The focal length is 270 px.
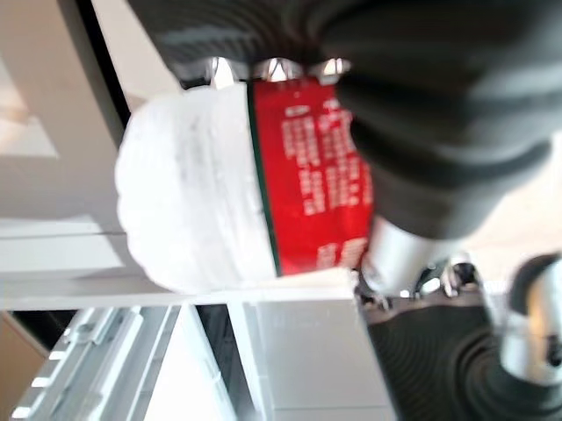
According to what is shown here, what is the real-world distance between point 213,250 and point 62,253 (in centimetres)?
25.1

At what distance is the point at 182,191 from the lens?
7.8 cm

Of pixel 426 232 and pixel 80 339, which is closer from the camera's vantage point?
pixel 426 232

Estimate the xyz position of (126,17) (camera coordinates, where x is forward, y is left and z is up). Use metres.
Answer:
(0.157, 0.092, 0.120)

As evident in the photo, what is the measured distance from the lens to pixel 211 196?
0.255 feet

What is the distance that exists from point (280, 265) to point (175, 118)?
5.4 centimetres

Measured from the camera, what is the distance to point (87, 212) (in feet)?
0.761

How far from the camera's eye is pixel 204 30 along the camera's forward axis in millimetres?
66

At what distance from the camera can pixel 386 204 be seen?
7.0cm

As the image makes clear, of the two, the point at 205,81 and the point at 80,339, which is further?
the point at 80,339

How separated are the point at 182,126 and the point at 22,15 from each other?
0.563 feet

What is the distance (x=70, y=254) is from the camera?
25.4 cm

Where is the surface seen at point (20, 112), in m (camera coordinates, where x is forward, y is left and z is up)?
(0.185, 0.181, 0.077)

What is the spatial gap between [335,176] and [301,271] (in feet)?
0.110

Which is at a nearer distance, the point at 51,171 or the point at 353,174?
the point at 353,174

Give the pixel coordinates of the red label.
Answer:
(307,174)

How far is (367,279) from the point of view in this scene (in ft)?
0.319

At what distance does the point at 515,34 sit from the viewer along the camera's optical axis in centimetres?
3.8
